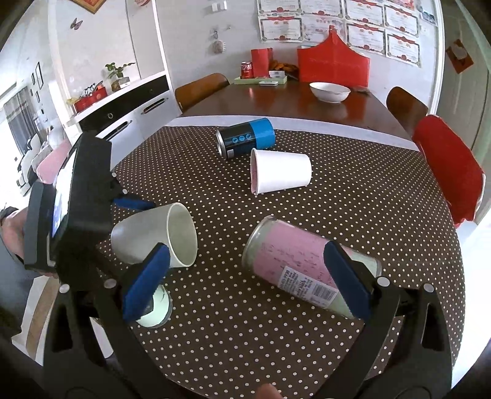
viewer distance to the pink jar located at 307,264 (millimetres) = 155
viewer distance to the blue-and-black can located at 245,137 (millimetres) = 364
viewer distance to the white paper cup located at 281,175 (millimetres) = 276
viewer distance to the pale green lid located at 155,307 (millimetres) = 164
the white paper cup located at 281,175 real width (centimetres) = 5.9
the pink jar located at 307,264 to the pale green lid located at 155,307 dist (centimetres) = 16.9
